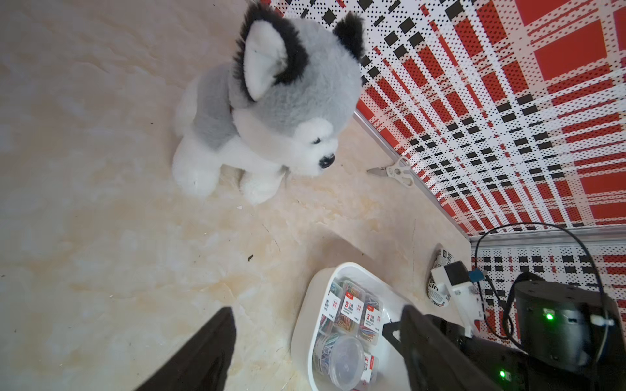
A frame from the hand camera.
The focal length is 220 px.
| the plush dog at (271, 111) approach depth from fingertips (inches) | 4.0 |
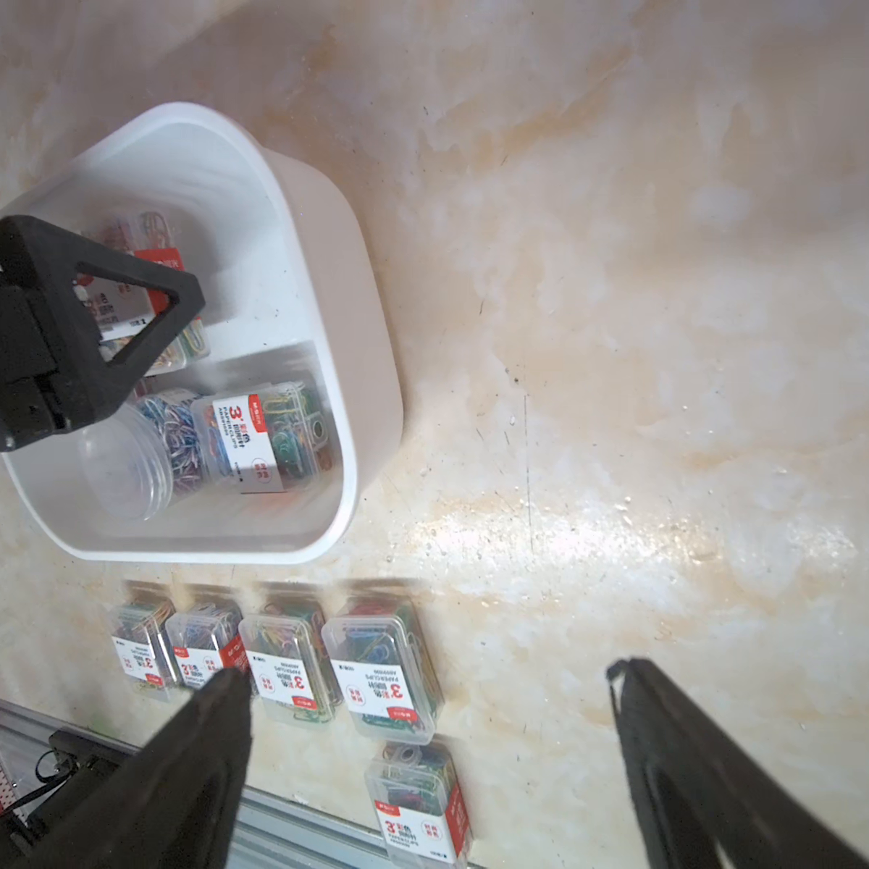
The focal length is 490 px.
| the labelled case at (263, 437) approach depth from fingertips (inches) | 6.1 |
